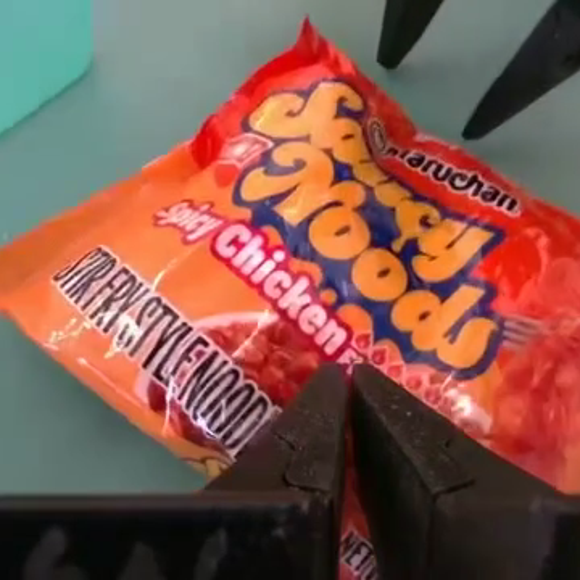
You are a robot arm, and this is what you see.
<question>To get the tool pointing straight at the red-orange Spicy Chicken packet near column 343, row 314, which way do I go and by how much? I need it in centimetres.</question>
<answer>left by 0.1; up by 1.4</answer>
